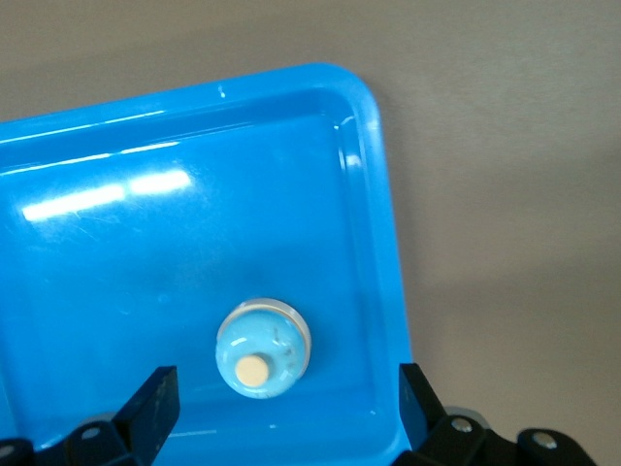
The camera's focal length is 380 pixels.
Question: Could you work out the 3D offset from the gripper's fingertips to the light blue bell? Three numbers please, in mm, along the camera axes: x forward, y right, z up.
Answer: 65, -20, -10

